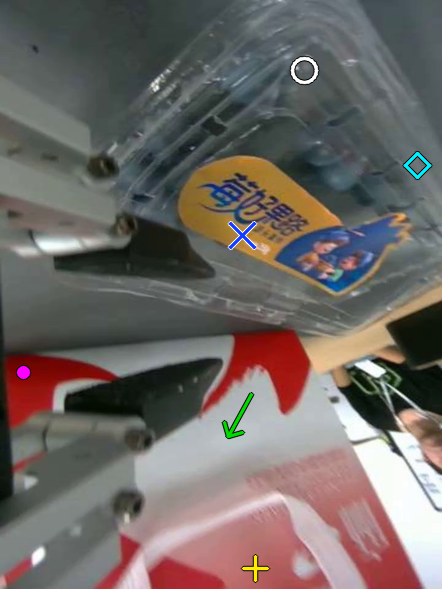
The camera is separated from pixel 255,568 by 213 mm.
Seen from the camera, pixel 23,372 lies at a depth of 254 mm.
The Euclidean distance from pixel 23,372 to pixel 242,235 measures 180 mm.
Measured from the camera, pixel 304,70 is 112 mm away.
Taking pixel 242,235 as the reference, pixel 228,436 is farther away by 74 mm.
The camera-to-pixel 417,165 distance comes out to 169 mm.
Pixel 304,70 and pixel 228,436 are 262 mm apart.
